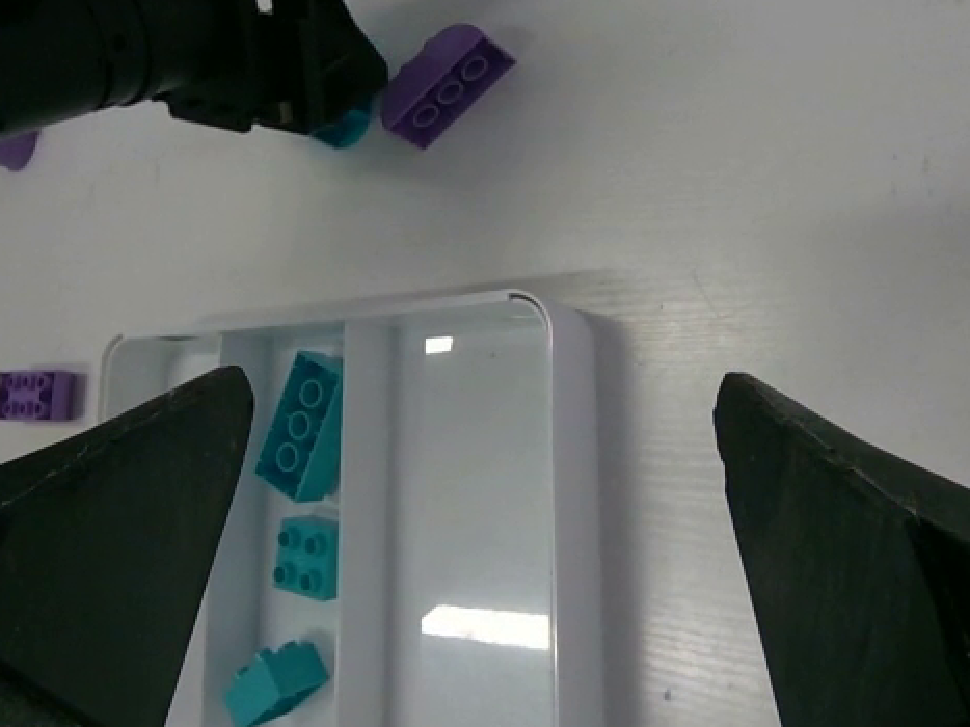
[INFO] side offset from the jaws to the tray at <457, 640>: 0.7 in left
[INFO] the purple brick at <430, 94> distance (gripper tips): 10.1 in
[INFO] the tray range from camera: 13.8 in
